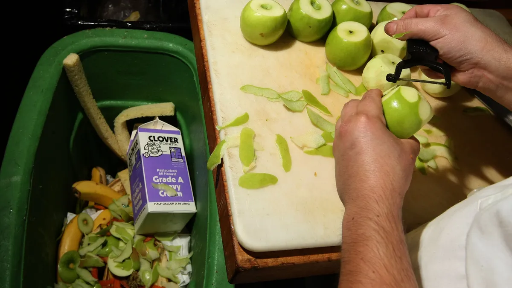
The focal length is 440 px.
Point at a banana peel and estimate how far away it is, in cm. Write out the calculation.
Position in the image: (70, 238)
Opposite edges: (56, 275), (77, 215)
Size in the image = √((77 − 56)² + (275 − 215)²) = 64 px
Physical size ≈ 11.9 cm
Distance from the camera = focal length × physical size ÷ size in the image = 440 × 11.9 ÷ 64 = 81.8 cm
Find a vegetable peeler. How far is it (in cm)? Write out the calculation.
Position in the image: (421, 59)
Opposite edges: (399, 62), (450, 66)
Size in the image = √((450 − 399)² + (66 − 62)²) = 51 px
Physical size ≈ 7.2 cm
Distance from the camera = focal length × physical size ÷ size in the image = 440 × 7.2 ÷ 51 = 62.1 cm
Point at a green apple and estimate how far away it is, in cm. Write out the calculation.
Position in the image: (405, 111)
Opposite edges: (396, 86), (414, 133)
Size in the image = √((414 − 396)² + (133 − 86)²) = 50 px
Physical size ≈ 6.6 cm
Distance from the camera = focal length × physical size ÷ size in the image = 440 × 6.6 ÷ 50 = 58.1 cm
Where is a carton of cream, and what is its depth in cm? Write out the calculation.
Position in the image: (159, 178)
Opposite edges: (155, 118), (164, 231)
Size in the image = √((164 − 155)² + (231 − 118)²) = 113 px
Physical size ≈ 20.6 cm
Distance from the camera = focal length × physical size ÷ size in the image = 440 × 20.6 ÷ 113 = 80.2 cm
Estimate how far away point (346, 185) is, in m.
0.533
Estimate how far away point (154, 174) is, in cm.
79.7
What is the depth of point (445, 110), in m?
0.729
